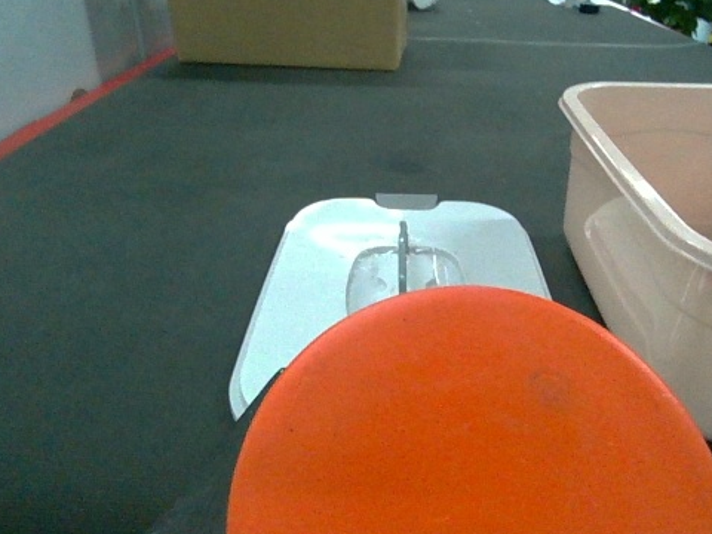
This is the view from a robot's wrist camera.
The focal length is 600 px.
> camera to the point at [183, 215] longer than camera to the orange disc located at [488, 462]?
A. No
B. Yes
B. Yes
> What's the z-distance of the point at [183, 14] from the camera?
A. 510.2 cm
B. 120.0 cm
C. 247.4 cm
B. 120.0 cm
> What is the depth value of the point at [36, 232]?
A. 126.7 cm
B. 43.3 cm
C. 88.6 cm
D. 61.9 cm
D. 61.9 cm
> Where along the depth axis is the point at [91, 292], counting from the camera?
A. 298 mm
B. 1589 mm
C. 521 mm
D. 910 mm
C. 521 mm
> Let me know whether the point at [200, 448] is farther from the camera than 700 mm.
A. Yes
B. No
B. No
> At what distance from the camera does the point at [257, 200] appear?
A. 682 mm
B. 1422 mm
A. 682 mm
